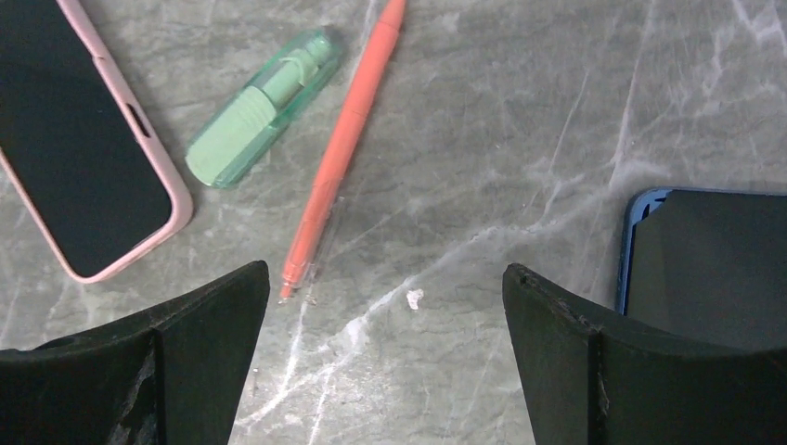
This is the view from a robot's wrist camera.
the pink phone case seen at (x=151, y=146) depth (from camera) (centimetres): 18.7
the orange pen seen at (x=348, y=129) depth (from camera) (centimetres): 17.2
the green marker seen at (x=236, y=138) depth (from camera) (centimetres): 17.8
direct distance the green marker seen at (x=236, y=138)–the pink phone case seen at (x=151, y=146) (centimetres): 4.5
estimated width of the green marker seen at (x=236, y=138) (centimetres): 2.5
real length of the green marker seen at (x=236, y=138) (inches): 3.4
